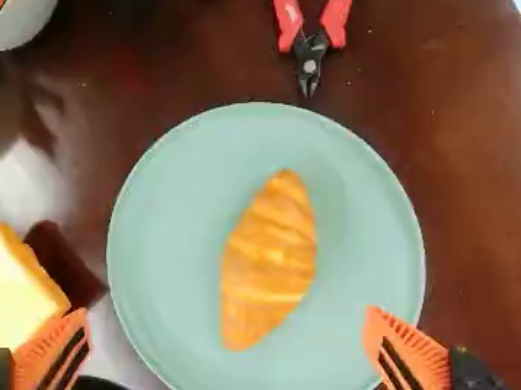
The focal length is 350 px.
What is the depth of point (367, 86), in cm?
25.1
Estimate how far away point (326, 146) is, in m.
0.249
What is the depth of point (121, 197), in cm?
30.4
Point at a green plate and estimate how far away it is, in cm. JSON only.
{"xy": [185, 195], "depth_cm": 29.5}
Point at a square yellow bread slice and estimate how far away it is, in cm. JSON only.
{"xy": [0, 296], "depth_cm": 33.6}
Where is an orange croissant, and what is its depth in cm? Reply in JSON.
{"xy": [268, 256], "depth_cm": 23.8}
